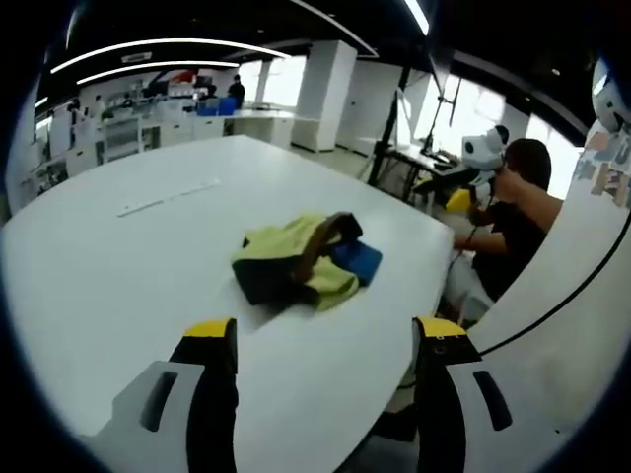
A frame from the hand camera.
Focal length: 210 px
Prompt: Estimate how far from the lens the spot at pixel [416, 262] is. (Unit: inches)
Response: Depth: 16 in.

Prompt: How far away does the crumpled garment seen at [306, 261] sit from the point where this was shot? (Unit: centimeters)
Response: The crumpled garment seen at [306, 261] sits about 27 cm away.

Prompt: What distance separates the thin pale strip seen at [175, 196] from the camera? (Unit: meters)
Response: The depth is 0.41 m.

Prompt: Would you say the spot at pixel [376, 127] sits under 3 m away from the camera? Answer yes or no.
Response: no

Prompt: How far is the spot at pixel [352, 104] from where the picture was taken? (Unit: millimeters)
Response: 4218 mm from the camera.

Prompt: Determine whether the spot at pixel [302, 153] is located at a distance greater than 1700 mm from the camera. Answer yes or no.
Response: yes

